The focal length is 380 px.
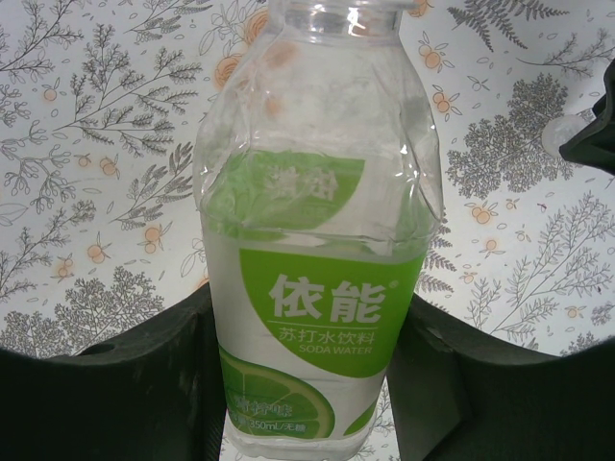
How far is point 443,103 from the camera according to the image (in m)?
0.300

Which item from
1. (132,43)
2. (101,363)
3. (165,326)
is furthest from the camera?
(132,43)

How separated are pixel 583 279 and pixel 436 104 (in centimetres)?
19.7

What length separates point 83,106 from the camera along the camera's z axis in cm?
28.6

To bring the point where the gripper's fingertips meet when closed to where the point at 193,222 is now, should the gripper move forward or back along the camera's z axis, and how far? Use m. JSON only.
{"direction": "forward", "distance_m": 0.149}

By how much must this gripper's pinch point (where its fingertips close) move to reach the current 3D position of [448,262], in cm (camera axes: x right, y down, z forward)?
(11.9, 0.7, 16.3)

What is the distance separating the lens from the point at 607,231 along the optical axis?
1.041 ft

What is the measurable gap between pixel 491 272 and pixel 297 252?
0.280 meters

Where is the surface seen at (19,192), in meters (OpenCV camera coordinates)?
(-0.221, -0.030, 0.290)

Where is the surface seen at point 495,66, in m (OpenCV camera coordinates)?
(0.154, -0.132, 0.300)

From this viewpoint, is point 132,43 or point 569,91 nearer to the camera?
point 132,43

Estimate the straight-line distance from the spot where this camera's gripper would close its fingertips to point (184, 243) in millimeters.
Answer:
179

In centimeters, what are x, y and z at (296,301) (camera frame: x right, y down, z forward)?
(-0.2, 1.7, 9.2)

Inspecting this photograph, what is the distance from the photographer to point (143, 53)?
285mm

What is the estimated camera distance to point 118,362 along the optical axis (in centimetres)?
6.0

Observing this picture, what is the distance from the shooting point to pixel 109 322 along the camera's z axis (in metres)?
0.303

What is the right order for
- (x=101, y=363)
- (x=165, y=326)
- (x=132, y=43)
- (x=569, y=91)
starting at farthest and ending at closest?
(x=569, y=91) > (x=132, y=43) > (x=165, y=326) > (x=101, y=363)

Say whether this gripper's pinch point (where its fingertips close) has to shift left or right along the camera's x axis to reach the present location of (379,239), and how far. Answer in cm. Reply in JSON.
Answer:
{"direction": "right", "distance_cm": 1.7}

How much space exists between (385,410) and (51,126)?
0.357 metres

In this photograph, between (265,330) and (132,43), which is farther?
(132,43)

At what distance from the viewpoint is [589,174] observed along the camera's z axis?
312 millimetres

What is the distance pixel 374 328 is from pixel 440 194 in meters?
0.229

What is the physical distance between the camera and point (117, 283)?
0.985ft

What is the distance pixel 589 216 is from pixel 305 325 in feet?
1.080

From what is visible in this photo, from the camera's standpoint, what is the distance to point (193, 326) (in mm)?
92
